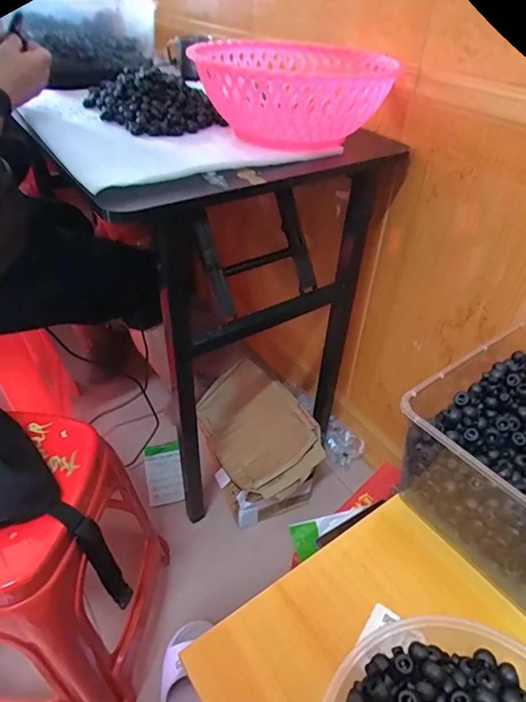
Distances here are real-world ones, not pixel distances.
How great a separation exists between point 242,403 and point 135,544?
1.246 ft

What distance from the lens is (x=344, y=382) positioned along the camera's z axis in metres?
1.12

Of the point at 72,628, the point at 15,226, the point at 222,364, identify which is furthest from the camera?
the point at 222,364

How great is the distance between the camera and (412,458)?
47.1 centimetres

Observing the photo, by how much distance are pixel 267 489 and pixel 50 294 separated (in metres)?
0.56

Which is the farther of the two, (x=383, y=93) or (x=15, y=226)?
(x=15, y=226)

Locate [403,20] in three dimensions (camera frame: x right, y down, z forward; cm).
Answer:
(21.4, -50.6, 69.7)

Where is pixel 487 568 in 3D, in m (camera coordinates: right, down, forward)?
(0.218, 0.211, 0.442)

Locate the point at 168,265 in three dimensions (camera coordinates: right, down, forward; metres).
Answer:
(-0.141, -0.128, 0.680)

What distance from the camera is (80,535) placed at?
55.7cm

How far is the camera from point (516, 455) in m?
0.47

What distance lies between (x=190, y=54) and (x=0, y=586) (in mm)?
746

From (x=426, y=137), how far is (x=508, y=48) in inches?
6.05

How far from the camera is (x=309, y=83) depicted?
57.0cm

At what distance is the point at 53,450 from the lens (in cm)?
63.4

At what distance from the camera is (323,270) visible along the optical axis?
2.790ft

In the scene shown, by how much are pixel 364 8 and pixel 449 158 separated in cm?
29.7

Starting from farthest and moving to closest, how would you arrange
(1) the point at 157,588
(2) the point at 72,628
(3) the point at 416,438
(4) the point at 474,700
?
(1) the point at 157,588 > (2) the point at 72,628 > (3) the point at 416,438 > (4) the point at 474,700

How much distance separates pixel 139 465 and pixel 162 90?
2.533 ft

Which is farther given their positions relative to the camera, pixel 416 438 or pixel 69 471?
pixel 69 471

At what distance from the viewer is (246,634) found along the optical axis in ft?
1.32

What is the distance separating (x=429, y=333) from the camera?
851mm
